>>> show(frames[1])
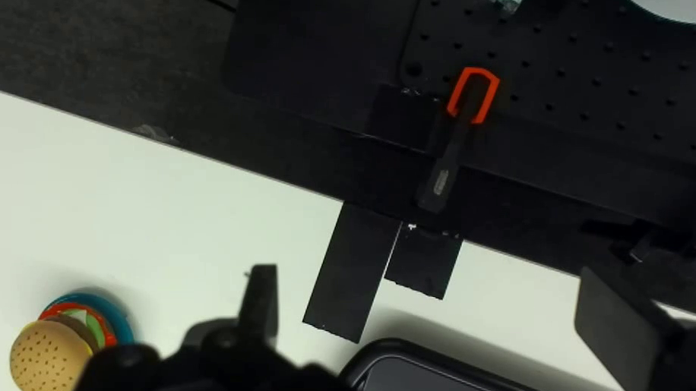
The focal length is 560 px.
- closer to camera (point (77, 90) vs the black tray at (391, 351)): the black tray at (391, 351)
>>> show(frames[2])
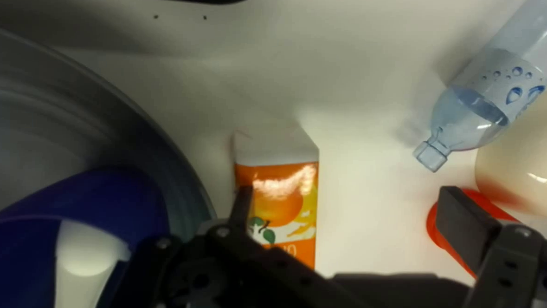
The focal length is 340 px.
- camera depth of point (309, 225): 7 inches
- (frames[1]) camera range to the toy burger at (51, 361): 17 inches
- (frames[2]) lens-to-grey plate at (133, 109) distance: 6 inches
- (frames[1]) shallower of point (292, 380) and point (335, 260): point (292, 380)
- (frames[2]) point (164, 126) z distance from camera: 7 inches
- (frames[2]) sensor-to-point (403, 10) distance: 7 inches
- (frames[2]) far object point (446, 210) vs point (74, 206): point (446, 210)
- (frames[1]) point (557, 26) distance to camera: 17 inches
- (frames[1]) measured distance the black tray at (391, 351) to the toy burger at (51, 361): 11 inches
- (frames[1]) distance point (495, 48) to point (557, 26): 2 inches
